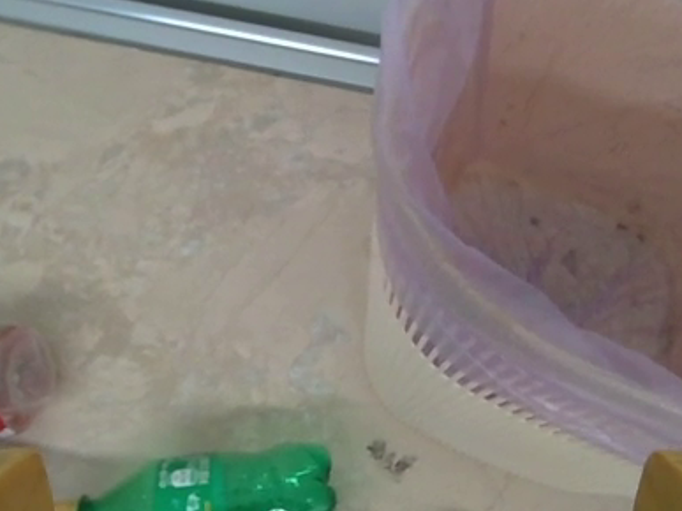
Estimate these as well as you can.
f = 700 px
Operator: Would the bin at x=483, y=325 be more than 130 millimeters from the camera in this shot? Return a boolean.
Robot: True
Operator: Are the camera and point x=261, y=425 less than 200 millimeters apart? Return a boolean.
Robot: False
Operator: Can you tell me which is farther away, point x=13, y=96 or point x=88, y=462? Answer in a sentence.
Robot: My answer is point x=13, y=96.
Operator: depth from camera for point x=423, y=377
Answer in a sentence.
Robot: The depth is 300 millimeters.
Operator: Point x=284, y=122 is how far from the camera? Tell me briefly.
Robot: About 533 millimeters from the camera.
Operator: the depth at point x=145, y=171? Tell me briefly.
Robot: 510 millimeters or so.
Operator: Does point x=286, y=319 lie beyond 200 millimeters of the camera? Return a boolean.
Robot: True
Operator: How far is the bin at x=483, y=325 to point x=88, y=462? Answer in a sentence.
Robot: That's roughly 343 millimeters.
